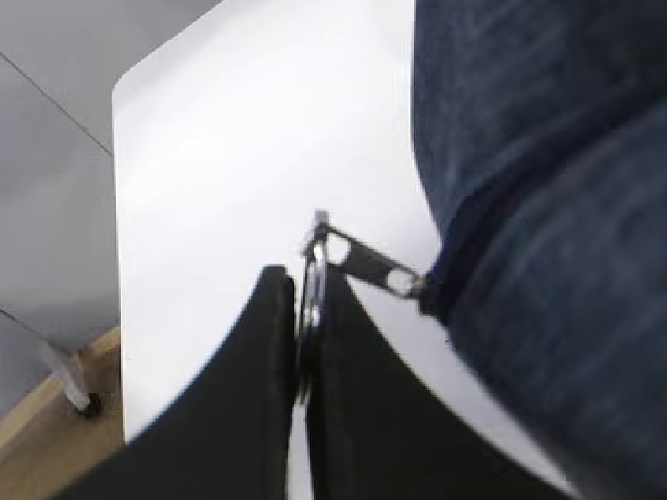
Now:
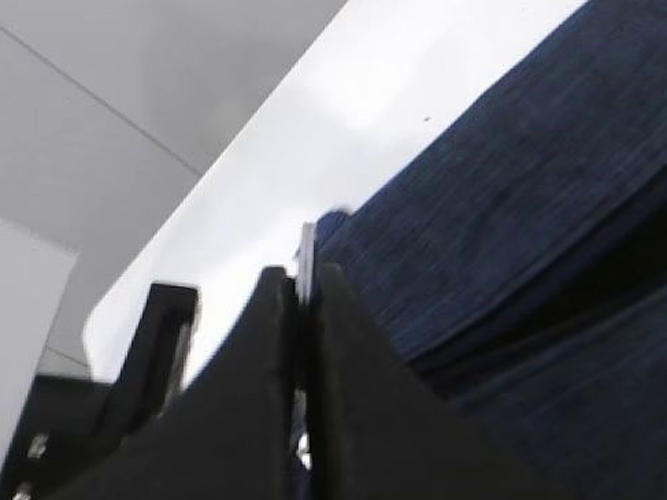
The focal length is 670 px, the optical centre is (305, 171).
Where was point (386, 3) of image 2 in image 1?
out of view
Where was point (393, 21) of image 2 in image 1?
out of view
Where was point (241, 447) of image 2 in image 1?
on the gripper
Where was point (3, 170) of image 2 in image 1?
out of view
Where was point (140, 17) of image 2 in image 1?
out of view
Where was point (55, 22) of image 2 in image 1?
out of view
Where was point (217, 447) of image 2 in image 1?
on the gripper
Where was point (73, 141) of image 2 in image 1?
out of view
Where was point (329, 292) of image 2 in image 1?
on the gripper
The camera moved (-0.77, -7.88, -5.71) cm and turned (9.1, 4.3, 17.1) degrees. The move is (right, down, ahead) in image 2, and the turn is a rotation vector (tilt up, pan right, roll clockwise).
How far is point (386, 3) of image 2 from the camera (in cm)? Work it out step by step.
Match in image 1: out of view, so can't triangulate
Depth ≈ 66.2 cm
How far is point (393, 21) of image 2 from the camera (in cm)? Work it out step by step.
Match in image 1: out of view, so can't triangulate
Depth ≈ 63.5 cm
